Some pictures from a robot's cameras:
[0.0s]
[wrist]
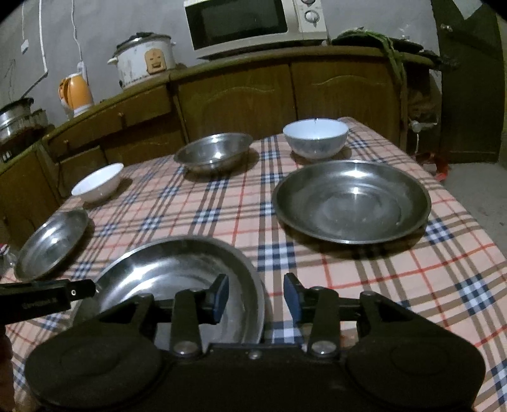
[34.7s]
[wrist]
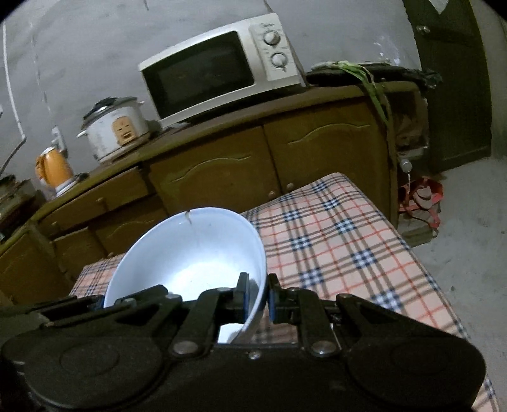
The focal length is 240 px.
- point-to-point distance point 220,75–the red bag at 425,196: 96.7 centimetres
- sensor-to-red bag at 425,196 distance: 86.2 centimetres
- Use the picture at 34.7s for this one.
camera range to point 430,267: 75.7 centimetres
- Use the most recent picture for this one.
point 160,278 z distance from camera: 17.8 centimetres
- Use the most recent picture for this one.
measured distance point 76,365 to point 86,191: 89.4 centimetres
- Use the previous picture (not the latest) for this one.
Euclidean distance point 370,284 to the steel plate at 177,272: 19.2 centimetres
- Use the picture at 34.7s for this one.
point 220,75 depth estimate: 60.0 centimetres
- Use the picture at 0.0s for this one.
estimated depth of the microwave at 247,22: 57.4 centimetres
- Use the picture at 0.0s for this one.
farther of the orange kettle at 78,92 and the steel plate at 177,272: the orange kettle
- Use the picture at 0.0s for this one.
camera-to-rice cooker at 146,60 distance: 71.5 centimetres
